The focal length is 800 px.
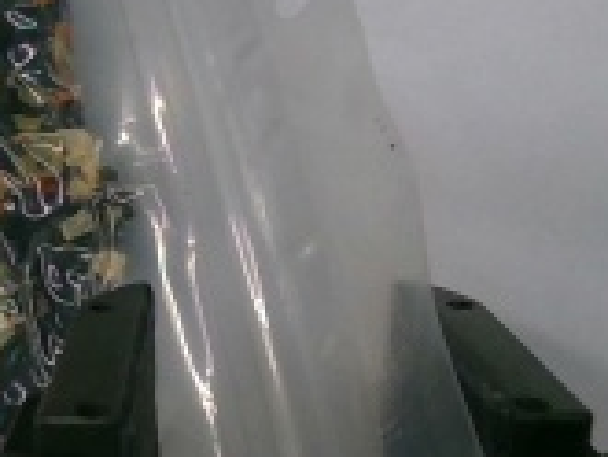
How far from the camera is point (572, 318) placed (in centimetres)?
11.7

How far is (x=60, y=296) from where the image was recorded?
12.1 centimetres

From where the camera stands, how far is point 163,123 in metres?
0.14

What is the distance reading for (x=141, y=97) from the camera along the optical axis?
14.6 cm

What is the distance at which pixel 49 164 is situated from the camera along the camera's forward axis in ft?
0.44

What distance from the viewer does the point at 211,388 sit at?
101mm

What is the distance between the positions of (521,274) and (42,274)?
0.07m

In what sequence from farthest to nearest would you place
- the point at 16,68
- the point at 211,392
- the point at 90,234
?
the point at 16,68
the point at 90,234
the point at 211,392

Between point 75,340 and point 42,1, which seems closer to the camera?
point 75,340

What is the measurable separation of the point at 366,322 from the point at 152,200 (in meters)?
0.04

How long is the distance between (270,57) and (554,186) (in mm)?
56

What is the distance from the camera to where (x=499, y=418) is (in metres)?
0.07

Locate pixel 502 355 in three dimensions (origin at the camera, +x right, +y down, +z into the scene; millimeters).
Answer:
(20, 13, 84)

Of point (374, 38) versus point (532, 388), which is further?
point (374, 38)

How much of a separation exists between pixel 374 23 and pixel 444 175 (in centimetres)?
3.7

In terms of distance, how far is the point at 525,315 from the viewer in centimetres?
11.9

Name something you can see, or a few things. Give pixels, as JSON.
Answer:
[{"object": "clear packet", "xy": [292, 219]}]

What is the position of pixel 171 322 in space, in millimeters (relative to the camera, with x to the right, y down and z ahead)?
(-19, 13, 112)
